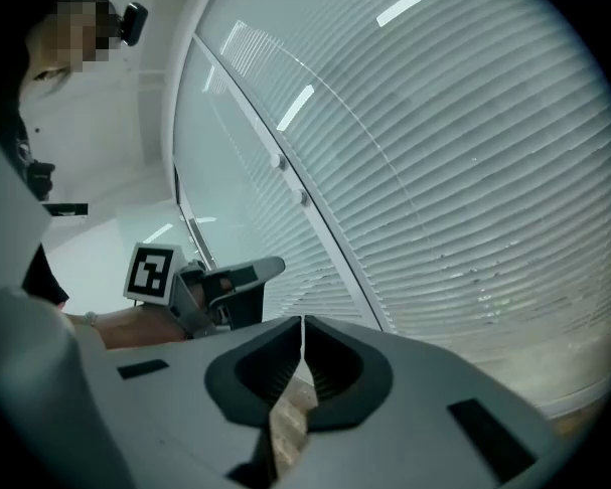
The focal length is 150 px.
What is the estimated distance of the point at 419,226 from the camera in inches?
8.53

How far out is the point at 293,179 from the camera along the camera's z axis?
0.307 meters

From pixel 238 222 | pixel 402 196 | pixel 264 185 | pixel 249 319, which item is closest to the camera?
pixel 249 319

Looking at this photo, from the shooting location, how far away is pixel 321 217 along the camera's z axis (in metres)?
0.303

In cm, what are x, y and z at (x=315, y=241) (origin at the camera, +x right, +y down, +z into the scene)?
(2.5, -0.6, 37.9)

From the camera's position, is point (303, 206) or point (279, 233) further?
point (279, 233)

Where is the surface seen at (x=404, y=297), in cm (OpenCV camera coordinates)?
(20.4, 10.9, 27.5)

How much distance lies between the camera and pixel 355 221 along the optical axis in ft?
0.951

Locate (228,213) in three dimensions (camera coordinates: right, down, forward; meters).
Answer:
(-0.355, -0.143, 0.653)

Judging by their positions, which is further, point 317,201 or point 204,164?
point 204,164

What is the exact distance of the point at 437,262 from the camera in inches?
8.36

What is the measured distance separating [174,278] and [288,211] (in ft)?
1.044

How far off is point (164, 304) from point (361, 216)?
315 mm

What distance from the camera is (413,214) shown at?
0.217 meters

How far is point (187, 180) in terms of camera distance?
3.154 ft

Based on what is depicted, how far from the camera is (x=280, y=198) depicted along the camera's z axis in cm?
40.3

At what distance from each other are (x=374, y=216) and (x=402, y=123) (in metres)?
0.161

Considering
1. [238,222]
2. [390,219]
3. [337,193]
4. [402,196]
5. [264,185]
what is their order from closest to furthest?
[402,196], [390,219], [337,193], [264,185], [238,222]

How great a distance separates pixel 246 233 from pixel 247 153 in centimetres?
31.7

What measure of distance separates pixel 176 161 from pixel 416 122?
1.788 meters

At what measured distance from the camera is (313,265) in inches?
16.38

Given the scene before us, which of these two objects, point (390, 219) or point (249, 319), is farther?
point (390, 219)

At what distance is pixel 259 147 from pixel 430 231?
453 millimetres
